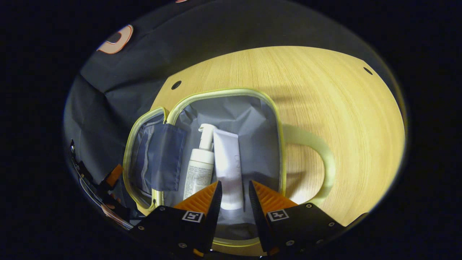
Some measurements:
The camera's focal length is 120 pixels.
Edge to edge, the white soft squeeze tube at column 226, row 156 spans 0.040 m.
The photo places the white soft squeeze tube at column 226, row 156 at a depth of 0.179 m.
